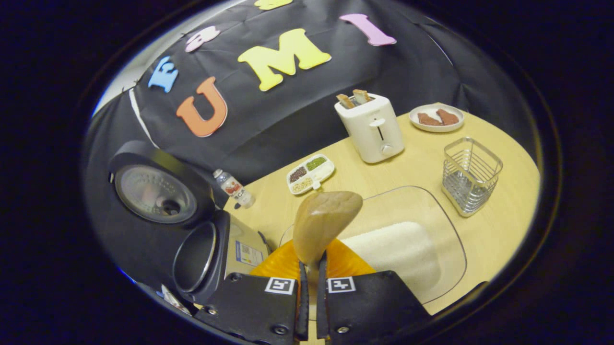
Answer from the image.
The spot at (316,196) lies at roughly 86 mm from the camera.
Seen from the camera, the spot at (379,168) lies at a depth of 373 mm.
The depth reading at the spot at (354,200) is 81 mm.
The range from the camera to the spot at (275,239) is 358 mm.
